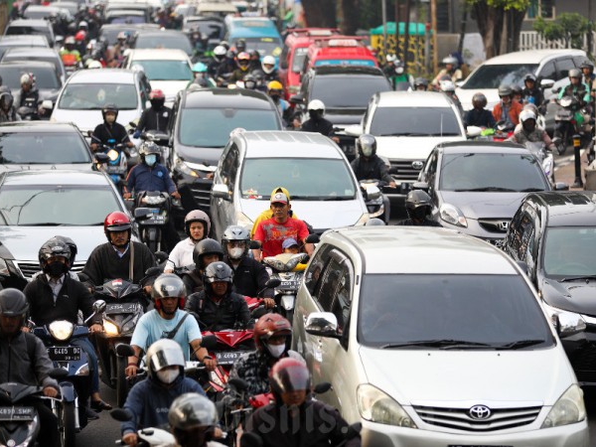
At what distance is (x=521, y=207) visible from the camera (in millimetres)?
15287

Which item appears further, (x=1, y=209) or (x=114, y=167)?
(x=114, y=167)

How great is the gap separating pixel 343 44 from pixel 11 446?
2655 centimetres

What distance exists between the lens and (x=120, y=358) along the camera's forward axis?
41.8 feet

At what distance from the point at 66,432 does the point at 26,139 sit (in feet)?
36.2

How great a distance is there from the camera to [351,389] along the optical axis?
993 centimetres

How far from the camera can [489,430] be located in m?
9.51

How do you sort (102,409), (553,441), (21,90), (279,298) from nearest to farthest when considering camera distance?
(553,441), (102,409), (279,298), (21,90)

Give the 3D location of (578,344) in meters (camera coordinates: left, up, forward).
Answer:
(-2.25, -0.97, 12.68)

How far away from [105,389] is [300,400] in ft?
18.7

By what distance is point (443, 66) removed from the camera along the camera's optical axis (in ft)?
143

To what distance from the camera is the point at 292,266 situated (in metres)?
15.0

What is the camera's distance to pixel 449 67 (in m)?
37.4

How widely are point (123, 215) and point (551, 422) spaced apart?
544 cm

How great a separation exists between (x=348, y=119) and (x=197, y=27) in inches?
1090

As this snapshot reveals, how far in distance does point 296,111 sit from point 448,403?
19.6 metres

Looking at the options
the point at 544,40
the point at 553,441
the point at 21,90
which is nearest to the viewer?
the point at 553,441

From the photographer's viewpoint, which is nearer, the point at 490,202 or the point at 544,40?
the point at 490,202

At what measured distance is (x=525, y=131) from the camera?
23.6 m

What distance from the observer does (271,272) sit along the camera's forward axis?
50.3ft

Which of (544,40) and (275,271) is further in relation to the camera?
(544,40)

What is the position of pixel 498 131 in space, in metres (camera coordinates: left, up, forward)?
(-3.37, 1.55, 26.69)

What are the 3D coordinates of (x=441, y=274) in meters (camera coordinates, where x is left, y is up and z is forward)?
(-0.98, -0.35, 10.85)
